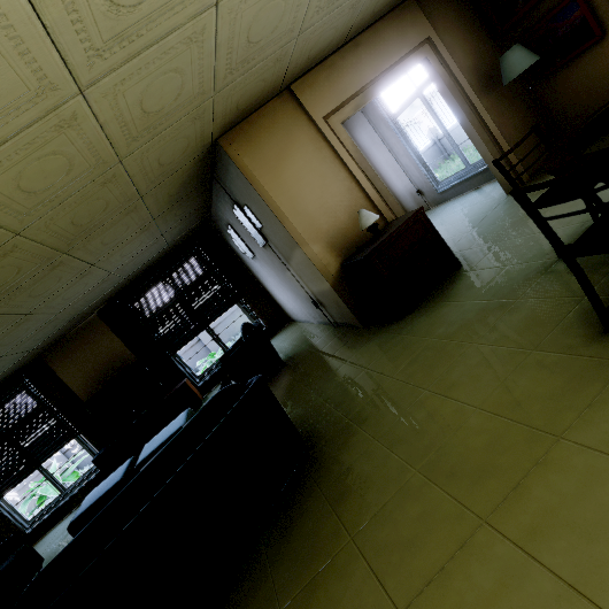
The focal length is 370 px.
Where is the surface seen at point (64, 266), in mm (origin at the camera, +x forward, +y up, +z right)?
(4097, 436, -2741)

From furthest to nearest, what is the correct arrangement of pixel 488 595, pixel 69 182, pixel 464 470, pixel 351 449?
pixel 69 182
pixel 351 449
pixel 464 470
pixel 488 595

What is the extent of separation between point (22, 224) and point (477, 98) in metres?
5.38

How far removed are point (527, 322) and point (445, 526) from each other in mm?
1503

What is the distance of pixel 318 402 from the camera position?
363cm

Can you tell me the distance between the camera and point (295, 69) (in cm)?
413

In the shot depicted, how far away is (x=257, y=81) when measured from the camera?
3.68 meters

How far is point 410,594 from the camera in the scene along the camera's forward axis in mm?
1469

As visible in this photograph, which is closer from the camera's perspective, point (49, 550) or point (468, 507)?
point (468, 507)

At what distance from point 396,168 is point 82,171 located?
6986 mm

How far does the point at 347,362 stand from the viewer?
4.02m

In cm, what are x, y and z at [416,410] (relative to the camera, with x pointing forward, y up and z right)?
(248, -72, 75)

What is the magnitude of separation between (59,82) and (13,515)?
8488mm

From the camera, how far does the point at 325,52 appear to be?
4339mm

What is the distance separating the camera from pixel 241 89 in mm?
3569

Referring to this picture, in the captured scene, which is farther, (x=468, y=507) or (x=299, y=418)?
(x=299, y=418)

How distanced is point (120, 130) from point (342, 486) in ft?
9.63

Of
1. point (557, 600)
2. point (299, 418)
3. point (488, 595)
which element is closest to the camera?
point (557, 600)

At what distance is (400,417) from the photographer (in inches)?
99.8

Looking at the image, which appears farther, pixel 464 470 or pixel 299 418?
pixel 299 418

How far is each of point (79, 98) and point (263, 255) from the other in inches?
161

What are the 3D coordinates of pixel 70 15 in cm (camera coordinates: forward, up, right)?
(167, 131, -106)

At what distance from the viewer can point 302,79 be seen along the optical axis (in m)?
4.39
